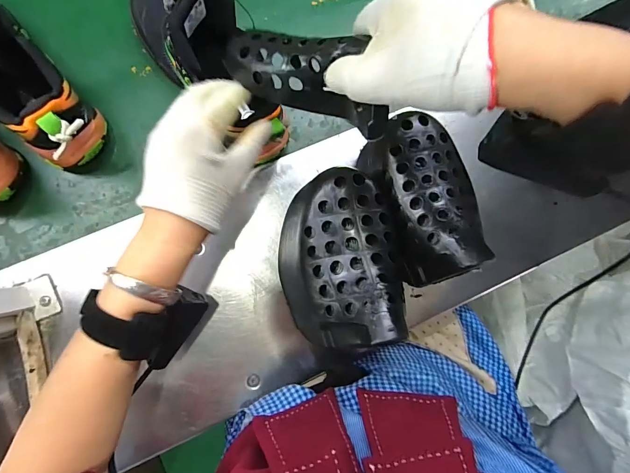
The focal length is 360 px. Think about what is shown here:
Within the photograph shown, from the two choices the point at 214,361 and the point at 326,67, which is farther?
the point at 214,361

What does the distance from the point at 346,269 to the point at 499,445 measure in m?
0.201

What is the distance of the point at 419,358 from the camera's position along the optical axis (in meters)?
0.424

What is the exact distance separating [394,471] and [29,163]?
1.511 feet

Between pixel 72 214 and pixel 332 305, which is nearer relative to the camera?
pixel 332 305

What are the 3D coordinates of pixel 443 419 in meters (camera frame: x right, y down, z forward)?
(0.088, 0.126, 0.253)

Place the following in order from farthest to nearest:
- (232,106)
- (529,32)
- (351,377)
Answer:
(351,377) → (232,106) → (529,32)

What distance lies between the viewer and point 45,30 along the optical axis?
1.283 ft

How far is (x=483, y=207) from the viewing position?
1.438 feet

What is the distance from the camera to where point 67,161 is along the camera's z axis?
0.357m

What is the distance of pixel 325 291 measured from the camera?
289 mm

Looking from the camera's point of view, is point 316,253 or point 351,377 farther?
point 351,377

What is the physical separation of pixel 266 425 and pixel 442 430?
0.398 ft

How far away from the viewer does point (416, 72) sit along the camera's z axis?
192mm

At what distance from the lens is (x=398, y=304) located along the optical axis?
274mm

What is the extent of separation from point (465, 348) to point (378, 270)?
0.867ft

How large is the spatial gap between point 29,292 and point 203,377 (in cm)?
19.7

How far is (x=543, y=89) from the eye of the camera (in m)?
0.171

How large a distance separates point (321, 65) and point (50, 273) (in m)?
0.336

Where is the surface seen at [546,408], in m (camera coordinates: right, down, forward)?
(0.388, 0.290, 0.632)

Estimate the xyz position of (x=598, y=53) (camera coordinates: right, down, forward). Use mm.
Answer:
(120, -78, 162)

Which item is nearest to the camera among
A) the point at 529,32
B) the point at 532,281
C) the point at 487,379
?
the point at 529,32

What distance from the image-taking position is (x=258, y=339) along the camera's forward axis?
1.265 ft
